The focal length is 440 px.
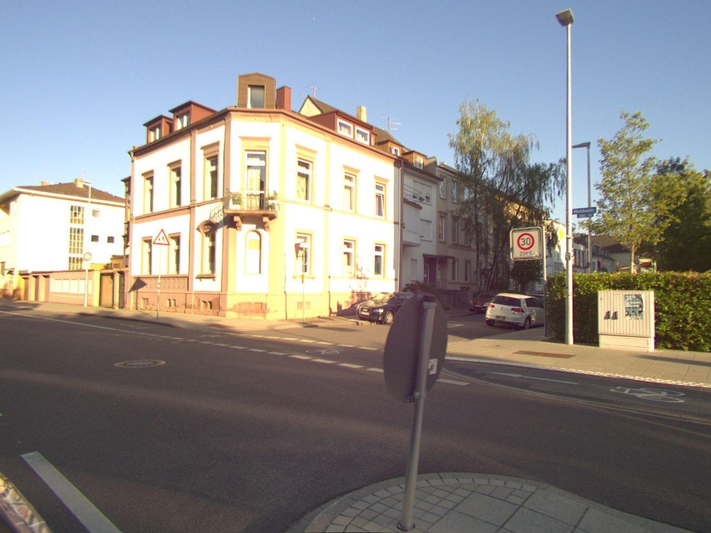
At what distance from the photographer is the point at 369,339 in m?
13.8

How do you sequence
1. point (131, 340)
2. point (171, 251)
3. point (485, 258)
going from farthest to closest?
point (485, 258), point (171, 251), point (131, 340)

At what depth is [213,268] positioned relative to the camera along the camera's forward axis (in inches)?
853

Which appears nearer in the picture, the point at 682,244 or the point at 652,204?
the point at 652,204

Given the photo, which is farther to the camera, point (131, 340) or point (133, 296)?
point (133, 296)

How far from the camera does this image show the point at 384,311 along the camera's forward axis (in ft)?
69.0

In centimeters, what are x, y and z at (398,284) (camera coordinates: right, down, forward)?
(269, 110, 2771)

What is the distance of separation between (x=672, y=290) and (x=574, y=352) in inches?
110

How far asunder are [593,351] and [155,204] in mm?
23098

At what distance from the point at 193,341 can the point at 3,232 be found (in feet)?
161

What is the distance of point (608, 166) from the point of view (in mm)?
13677

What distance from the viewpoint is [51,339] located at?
12275 millimetres

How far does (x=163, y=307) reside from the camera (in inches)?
943

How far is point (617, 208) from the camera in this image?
13.1 meters

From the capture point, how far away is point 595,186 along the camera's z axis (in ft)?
43.4

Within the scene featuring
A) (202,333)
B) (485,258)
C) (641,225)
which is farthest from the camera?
(485,258)

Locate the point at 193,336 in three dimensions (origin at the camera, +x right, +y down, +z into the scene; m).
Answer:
(-5.04, 2.12, 13.75)

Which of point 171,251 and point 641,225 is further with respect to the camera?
point 171,251

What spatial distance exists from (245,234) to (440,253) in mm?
21846

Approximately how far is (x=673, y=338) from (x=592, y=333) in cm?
323

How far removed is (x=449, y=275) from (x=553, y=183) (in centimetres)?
1196

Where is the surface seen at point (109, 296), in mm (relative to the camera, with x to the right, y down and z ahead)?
(-16752, 1953, 29982)

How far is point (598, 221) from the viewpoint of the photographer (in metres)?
13.2
